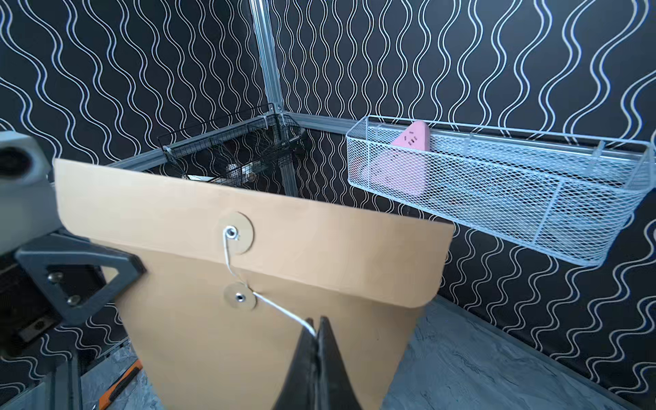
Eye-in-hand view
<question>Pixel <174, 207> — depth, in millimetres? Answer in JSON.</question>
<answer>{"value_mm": 135}</answer>
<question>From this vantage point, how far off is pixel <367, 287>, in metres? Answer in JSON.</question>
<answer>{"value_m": 0.121}</answer>
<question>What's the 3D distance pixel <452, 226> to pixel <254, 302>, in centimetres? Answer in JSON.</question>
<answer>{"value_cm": 13.0}</answer>
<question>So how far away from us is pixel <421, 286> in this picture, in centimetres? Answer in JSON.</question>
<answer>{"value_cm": 11.5}</answer>
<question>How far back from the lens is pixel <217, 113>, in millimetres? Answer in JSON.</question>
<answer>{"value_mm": 664}</answer>
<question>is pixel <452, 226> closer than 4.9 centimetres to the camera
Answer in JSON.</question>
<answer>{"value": false}</answer>
